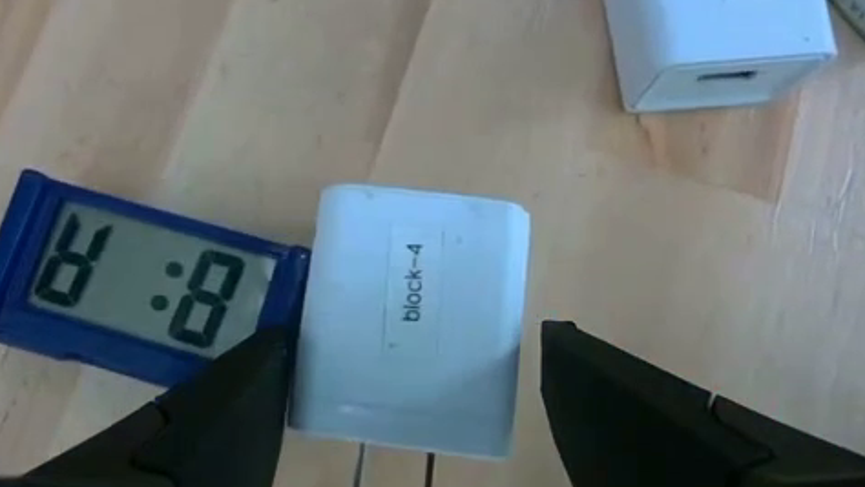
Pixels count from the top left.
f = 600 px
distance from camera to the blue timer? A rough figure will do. It's roughly 5 in from the lens.
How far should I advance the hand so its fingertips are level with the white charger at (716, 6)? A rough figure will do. About 1 in along the axis.
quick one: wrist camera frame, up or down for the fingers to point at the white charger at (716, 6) It has to go up to point at the white charger at (716, 6).
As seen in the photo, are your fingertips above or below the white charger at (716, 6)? In the photo, the fingertips are below the white charger at (716, 6).
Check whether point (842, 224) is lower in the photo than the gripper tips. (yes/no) No.
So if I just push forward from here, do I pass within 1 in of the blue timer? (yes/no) No
